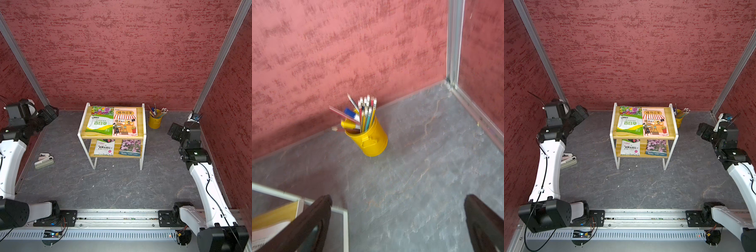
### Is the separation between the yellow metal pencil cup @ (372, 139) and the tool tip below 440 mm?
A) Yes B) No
A) Yes

